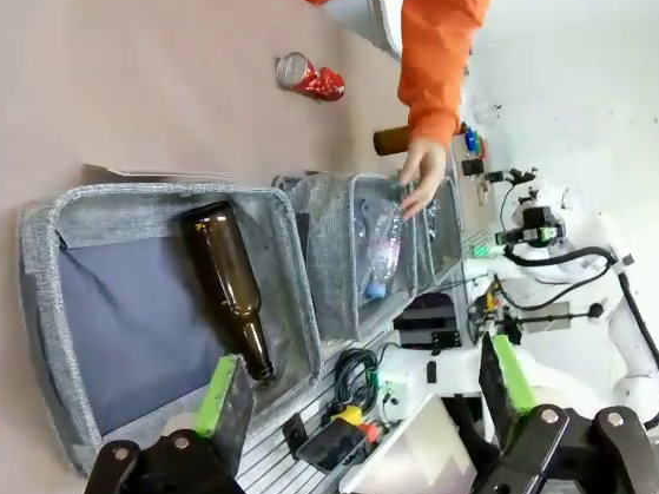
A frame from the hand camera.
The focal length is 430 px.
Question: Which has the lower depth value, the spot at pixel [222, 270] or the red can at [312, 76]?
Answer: Closer: the spot at pixel [222, 270]

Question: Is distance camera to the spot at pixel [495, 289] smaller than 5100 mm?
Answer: Yes.

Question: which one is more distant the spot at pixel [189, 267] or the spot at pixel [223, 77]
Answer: The more distant is the spot at pixel [223, 77].

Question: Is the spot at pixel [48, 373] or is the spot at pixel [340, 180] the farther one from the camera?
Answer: That's the spot at pixel [340, 180].

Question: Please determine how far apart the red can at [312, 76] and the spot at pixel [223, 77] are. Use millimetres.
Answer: My estimate is 145 mm.

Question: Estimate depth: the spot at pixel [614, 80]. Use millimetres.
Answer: It's roughly 2642 mm from the lens.

